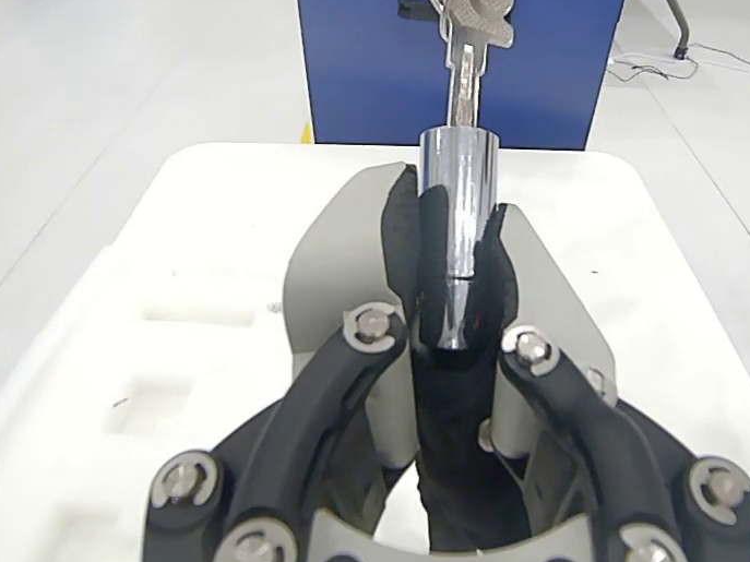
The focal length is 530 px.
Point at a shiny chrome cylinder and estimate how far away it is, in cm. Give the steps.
Location: (457, 156)
Endpoints: (450, 348), (460, 126)
Span in pixels = √((460 - 450)² + (348 - 126)²) = 222 px
True span ≈ 5.0 cm
Distance = focal length · true span / span in pixels = 530 · 5.0 / 222 = 11.9 cm
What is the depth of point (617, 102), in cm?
216.4
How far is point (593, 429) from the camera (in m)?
0.077
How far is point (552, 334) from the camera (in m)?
0.092
